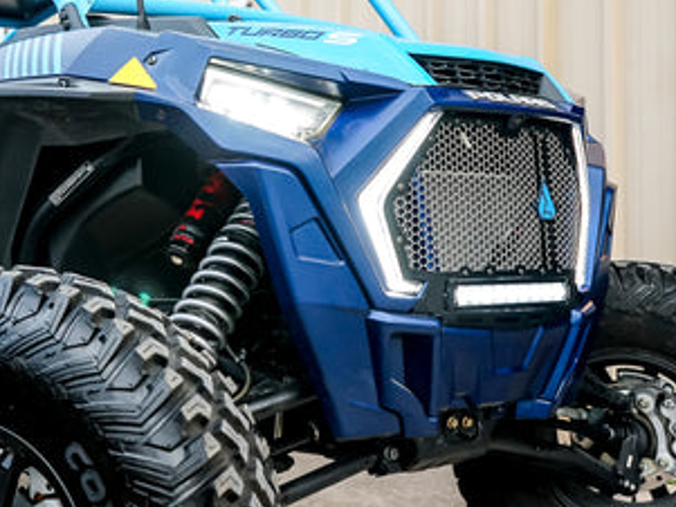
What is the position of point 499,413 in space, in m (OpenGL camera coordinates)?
(0.38, -0.38, -2.63)

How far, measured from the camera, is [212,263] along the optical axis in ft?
7.55

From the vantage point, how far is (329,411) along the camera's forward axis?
2248 millimetres

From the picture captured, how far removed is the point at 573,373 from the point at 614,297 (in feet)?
1.89

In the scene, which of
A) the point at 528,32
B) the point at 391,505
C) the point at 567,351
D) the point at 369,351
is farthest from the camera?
the point at 528,32

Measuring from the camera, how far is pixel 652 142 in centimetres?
530

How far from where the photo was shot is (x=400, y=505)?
181 inches

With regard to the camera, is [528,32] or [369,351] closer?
[369,351]

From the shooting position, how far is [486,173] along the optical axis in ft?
8.14

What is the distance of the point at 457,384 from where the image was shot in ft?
7.74

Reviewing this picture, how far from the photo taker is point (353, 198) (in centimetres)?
219

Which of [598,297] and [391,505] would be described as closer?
[598,297]

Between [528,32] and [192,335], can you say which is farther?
[528,32]

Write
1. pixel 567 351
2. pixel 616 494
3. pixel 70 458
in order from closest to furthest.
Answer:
pixel 70 458 < pixel 567 351 < pixel 616 494

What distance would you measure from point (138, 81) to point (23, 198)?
1.68 feet

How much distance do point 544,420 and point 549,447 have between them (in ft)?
0.24

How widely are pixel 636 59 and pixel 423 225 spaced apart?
3.45 meters

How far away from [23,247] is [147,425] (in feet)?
3.32

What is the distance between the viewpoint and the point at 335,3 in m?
7.05

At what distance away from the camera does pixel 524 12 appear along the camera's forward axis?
5.92 meters

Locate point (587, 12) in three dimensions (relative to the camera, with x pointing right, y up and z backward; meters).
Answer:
(1.28, 1.25, -5.62)

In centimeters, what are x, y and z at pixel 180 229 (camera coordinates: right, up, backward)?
(-37, 6, -250)

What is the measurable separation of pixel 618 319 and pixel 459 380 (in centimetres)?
103
